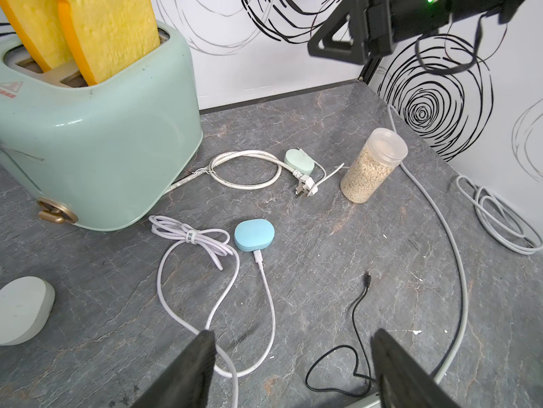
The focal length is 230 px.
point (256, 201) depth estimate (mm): 399
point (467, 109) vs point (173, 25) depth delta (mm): 152
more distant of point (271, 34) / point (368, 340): point (271, 34)
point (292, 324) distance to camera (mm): 309
